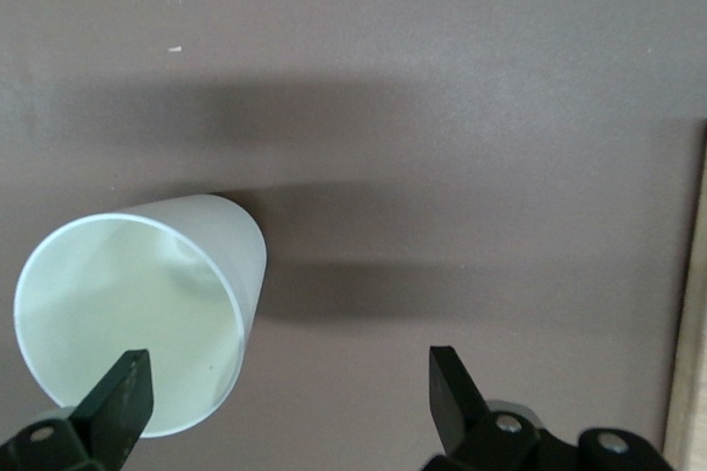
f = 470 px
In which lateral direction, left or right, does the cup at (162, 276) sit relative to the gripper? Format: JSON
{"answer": "left"}
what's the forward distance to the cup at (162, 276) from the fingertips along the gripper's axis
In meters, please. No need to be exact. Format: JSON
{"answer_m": 0.06}
